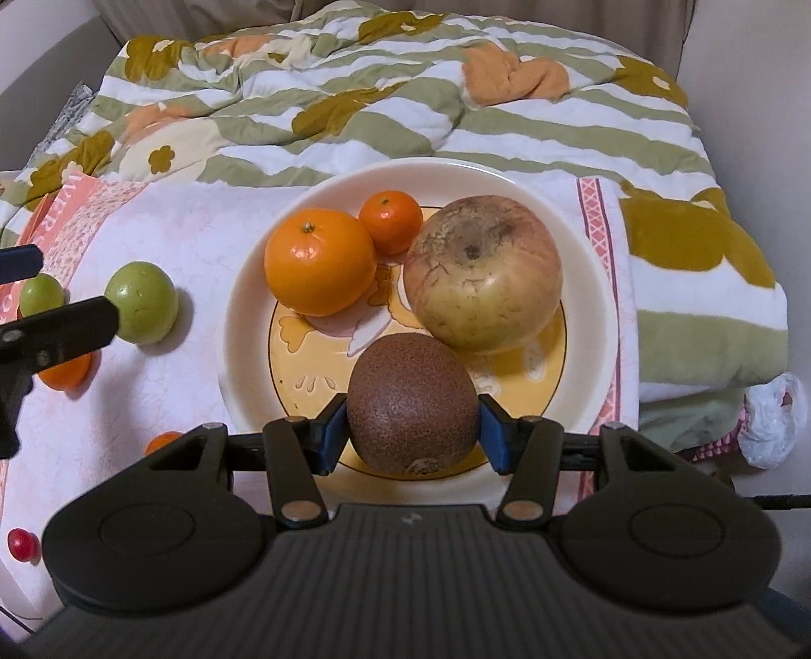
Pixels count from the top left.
| the kiwi at <412, 401> width across | 4.5 cm |
| distance from the cream plate at <283, 364> to the kiwi at <412, 401> | 10.8 cm |
| camera proximity the kiwi at <412, 401> vs the cream plate at <283, 364> | the kiwi |
